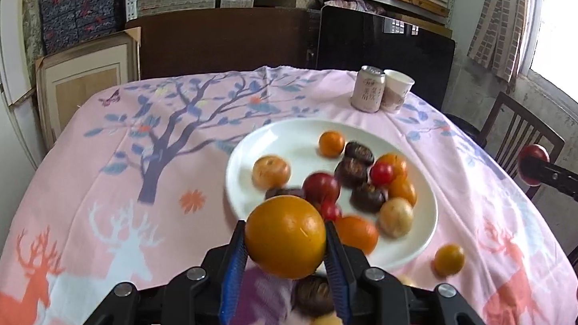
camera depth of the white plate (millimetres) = 359
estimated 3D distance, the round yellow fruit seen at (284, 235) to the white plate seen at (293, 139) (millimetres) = 271
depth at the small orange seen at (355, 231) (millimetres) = 204
